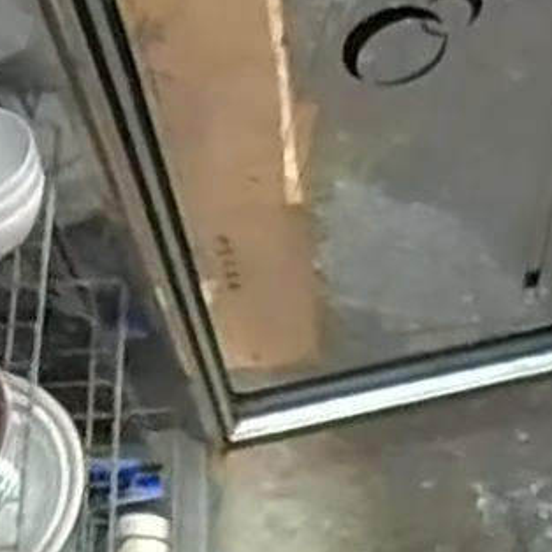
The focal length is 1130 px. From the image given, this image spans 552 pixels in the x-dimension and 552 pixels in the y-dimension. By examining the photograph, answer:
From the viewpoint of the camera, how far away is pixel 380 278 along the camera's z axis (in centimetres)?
173.1

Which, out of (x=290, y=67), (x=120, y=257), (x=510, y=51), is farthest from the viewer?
(x=290, y=67)

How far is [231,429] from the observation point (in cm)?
143.6

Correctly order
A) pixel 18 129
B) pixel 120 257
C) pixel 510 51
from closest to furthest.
pixel 18 129 < pixel 120 257 < pixel 510 51

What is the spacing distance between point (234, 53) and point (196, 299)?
0.89 m

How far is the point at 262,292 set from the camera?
1.70m

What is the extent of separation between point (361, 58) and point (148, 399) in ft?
2.03

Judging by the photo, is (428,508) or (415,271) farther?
(415,271)

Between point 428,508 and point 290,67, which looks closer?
point 428,508

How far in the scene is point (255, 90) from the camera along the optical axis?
1958 mm

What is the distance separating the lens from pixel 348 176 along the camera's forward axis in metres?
1.79

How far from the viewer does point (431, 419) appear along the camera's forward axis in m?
1.56

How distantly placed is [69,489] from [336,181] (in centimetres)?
89.4

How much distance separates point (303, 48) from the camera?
76.94 inches

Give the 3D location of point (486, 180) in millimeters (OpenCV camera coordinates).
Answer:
(325, -148, 1756)

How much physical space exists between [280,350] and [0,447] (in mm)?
898

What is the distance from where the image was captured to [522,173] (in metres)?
1.74

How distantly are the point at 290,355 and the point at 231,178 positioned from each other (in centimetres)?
31.7

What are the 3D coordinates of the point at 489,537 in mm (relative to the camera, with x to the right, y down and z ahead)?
(287, 350, 1499)

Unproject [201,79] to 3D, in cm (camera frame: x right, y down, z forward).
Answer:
(-12.7, -33.3, 196.1)

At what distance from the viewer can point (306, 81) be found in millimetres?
1852

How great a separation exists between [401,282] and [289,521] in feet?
1.34

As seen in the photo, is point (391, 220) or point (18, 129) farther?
point (391, 220)
